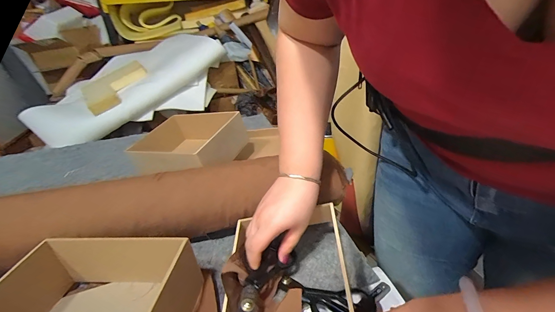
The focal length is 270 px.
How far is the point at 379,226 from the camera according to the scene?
54.6 centimetres

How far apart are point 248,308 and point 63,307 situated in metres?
0.267

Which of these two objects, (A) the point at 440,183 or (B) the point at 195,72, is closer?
(A) the point at 440,183

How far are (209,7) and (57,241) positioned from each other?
5.874 feet

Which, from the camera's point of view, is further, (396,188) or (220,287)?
(396,188)

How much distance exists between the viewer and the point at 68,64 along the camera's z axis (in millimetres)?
1451

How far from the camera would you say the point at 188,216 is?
451 mm

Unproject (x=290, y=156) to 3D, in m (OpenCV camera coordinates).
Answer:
(0.019, 0.001, 0.413)

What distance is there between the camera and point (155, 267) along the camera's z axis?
1.276ft

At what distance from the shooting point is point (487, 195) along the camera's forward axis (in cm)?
31.9

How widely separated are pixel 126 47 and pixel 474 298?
2.019 m

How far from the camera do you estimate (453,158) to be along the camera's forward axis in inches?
12.91

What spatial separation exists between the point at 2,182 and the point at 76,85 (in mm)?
1107

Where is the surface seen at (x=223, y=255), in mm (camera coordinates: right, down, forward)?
(-94, 173, 473)

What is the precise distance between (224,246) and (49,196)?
0.945 ft

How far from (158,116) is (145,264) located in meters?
1.306

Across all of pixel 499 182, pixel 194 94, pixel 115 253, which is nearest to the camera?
pixel 499 182

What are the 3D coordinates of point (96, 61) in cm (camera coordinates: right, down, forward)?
(-100.9, -52.6, 151.5)

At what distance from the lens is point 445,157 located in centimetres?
33.8

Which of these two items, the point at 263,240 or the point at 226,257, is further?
the point at 226,257

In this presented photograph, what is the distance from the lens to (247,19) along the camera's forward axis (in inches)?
66.82

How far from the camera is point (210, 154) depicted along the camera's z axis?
582 mm

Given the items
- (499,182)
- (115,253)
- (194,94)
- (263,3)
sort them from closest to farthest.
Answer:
(499,182), (115,253), (194,94), (263,3)
